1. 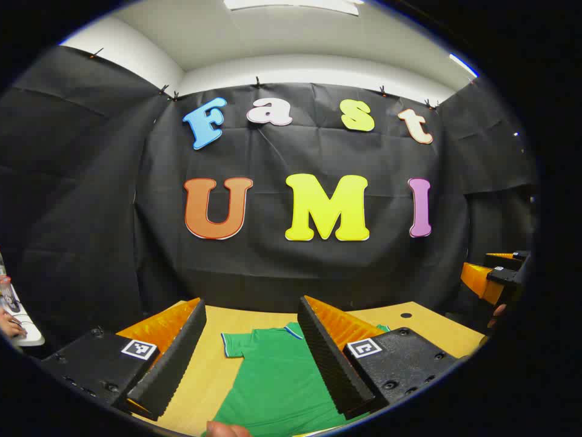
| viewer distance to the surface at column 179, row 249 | 728 mm. |
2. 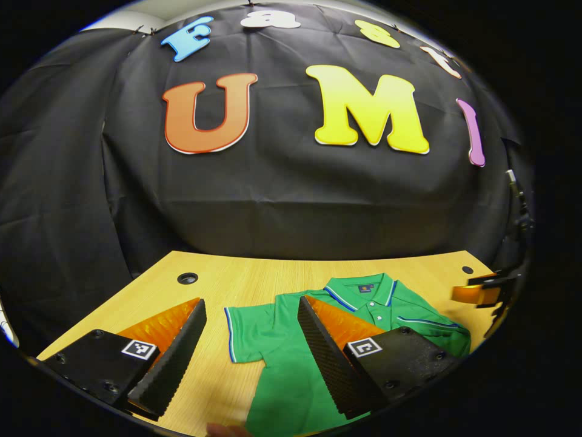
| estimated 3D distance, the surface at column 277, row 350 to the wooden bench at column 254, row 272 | 240 mm. |
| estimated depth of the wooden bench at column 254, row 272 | 432 mm. |
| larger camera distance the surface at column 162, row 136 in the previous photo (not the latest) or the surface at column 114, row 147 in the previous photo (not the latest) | The surface at column 162, row 136 in the previous photo (not the latest). |
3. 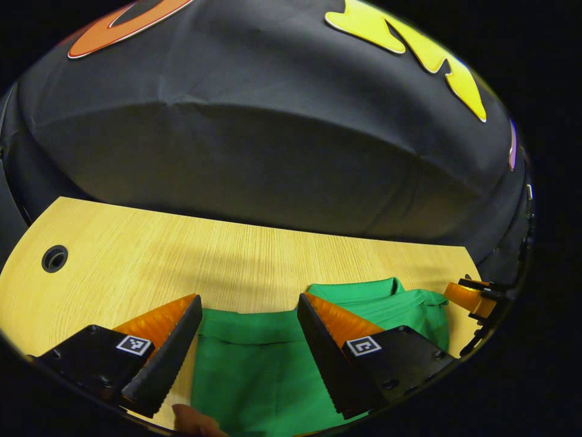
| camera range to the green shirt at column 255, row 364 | 123 mm. |
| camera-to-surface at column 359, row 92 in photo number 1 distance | 893 mm. |
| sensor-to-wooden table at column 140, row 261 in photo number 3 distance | 163 mm. |
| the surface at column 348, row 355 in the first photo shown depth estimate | 66 mm. |
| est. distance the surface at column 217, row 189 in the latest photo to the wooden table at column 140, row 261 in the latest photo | 138 mm. |
